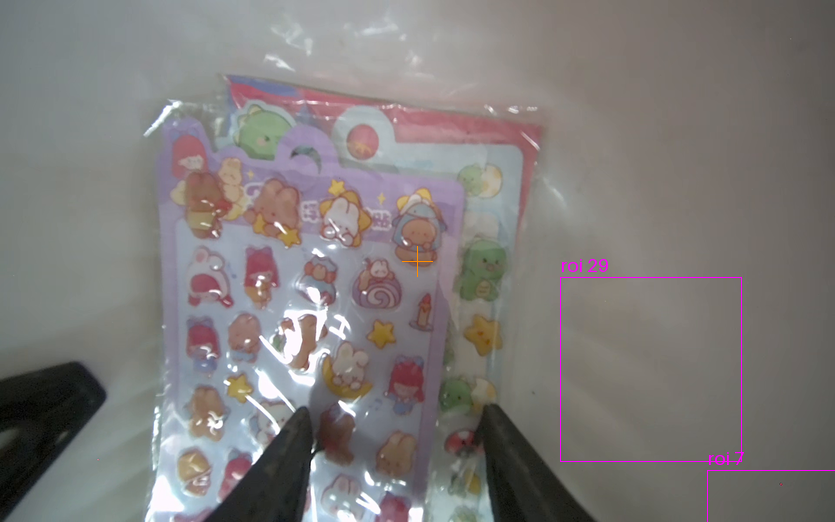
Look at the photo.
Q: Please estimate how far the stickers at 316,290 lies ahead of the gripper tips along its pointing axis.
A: 14 mm
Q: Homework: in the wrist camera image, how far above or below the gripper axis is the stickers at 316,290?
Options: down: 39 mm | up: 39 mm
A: up: 39 mm
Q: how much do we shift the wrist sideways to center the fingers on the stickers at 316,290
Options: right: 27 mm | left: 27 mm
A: left: 27 mm
